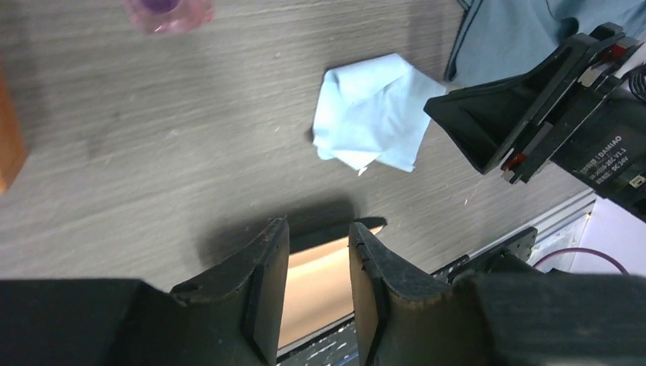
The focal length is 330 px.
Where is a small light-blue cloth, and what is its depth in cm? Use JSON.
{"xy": [371, 118], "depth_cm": 27.7}
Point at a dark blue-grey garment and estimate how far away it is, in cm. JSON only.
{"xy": [514, 30], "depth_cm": 32.0}
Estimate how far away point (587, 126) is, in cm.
19.3
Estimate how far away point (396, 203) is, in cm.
35.3
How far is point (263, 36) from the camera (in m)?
0.22
